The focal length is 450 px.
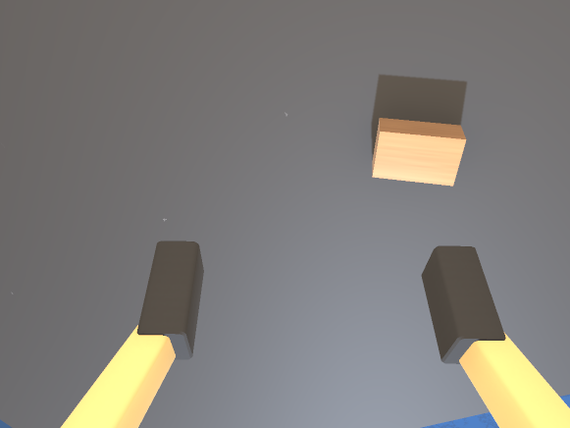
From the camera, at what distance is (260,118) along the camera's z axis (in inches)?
12.01

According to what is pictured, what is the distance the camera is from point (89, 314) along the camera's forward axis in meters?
0.453

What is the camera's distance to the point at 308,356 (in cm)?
43.5

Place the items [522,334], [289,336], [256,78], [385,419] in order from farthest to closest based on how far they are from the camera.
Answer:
[385,419]
[289,336]
[522,334]
[256,78]

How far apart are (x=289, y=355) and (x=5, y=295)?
295mm

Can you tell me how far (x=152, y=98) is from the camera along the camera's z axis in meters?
0.309

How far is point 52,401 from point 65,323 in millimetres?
165

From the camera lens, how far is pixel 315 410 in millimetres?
482

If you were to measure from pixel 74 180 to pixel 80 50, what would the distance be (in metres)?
0.108

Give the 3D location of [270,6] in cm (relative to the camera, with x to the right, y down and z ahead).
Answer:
(-0.9, -12.2, 26.4)

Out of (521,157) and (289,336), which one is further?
(289,336)

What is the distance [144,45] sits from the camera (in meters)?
0.289

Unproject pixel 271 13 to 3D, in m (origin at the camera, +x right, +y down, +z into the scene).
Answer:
(-0.008, -0.119, 0.266)

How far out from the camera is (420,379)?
42.7cm

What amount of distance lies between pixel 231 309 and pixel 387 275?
5.74 inches

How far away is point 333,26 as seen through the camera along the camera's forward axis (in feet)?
0.869

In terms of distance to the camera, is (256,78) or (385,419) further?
(385,419)
